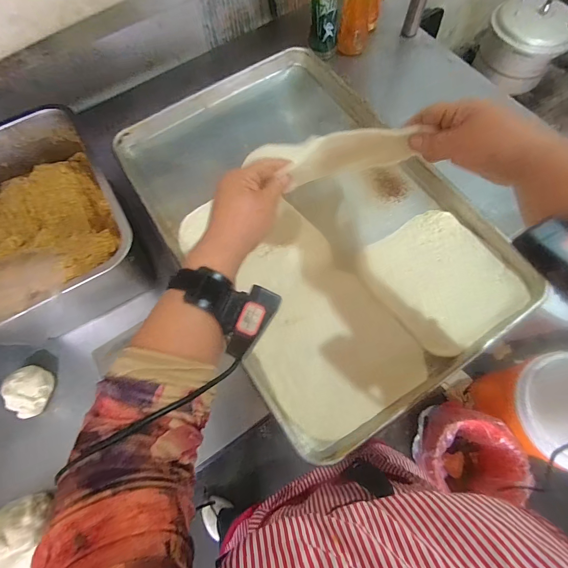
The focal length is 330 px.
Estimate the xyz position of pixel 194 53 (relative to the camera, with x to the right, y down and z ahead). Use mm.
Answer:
(-224, -579, 826)

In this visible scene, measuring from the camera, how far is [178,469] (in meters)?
0.27

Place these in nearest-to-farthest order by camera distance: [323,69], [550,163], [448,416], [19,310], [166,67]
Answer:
[550,163] → [19,310] → [323,69] → [166,67] → [448,416]

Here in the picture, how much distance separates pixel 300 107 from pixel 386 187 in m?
0.22

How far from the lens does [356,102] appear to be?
1.851ft

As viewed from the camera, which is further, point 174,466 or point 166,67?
point 166,67

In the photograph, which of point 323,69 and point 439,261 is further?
point 323,69

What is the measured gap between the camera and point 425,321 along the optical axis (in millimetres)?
448

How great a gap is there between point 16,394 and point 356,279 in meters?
0.55

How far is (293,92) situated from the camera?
1.997ft

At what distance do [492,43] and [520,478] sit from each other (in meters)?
1.43

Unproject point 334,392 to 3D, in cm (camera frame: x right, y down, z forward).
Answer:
(6.4, 13.8, 42.0)

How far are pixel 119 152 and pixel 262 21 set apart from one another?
618mm

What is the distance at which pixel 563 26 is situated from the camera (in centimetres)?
107.6

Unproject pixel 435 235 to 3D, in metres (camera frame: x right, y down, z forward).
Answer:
(0.230, -0.073, 0.498)

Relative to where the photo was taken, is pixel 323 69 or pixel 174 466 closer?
pixel 174 466

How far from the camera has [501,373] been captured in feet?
3.67

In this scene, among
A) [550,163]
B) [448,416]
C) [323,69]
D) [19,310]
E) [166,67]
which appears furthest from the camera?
[448,416]

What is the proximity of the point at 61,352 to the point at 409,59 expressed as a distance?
1.02m

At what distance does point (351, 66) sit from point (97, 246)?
741mm

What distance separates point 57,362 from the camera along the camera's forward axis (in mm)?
563

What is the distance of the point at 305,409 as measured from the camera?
413 mm

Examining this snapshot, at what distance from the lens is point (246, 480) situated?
1142mm
